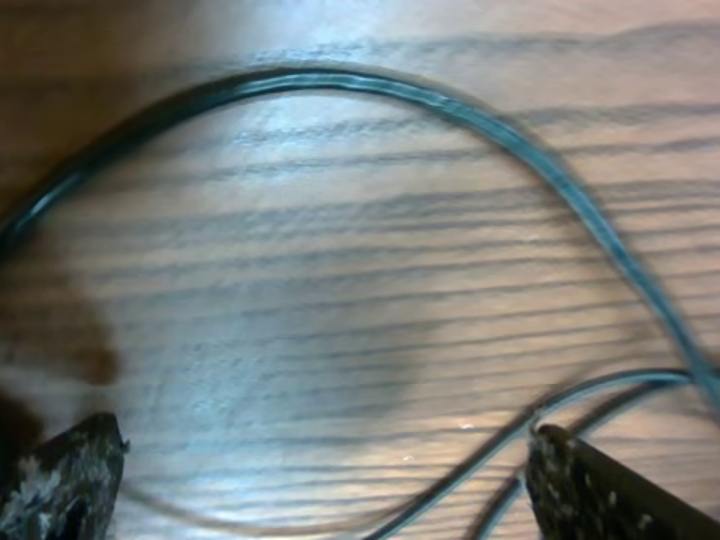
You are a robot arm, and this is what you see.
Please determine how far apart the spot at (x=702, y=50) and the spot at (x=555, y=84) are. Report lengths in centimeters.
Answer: They're about 4.0 centimeters apart.
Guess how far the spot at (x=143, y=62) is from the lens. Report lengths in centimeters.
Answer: 8.1 centimeters or so.
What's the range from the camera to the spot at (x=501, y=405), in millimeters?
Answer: It's about 144 millimeters away.
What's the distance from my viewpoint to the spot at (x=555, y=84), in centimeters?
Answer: Depth: 10.9 centimeters.
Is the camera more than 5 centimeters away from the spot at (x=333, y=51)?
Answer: yes
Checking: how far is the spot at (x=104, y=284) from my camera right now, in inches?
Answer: Its depth is about 3.7 inches.
